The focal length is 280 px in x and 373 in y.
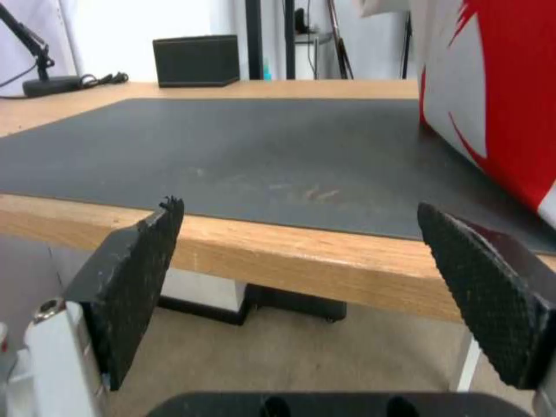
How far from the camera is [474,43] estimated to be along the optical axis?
0.642ft

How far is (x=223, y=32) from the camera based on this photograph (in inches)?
36.24

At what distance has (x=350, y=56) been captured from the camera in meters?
2.804

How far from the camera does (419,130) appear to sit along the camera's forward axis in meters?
0.364

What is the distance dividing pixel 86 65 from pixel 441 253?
123.4cm

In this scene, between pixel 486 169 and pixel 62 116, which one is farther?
pixel 62 116

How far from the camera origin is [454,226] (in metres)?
0.098

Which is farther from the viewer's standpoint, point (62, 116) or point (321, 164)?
point (62, 116)

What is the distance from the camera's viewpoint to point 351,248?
0.183 metres

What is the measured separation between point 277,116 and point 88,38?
88.9 cm

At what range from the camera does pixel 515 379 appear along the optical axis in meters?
0.072

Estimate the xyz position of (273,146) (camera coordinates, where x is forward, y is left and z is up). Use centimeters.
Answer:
(34.5, 0.6, 5.6)

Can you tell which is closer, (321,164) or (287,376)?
(321,164)

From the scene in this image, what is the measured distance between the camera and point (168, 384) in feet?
3.489

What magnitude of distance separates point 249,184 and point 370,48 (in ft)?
9.405

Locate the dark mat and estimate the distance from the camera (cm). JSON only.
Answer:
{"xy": [260, 151], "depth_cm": 33.3}

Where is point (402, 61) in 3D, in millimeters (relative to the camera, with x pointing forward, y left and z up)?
(2649, -1168, 1036)

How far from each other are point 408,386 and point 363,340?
0.669 ft
